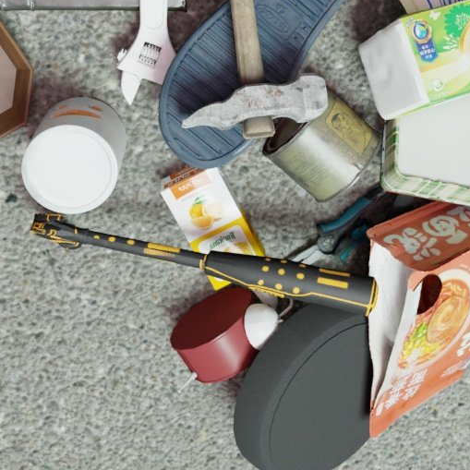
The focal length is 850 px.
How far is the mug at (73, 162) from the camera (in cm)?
76.5
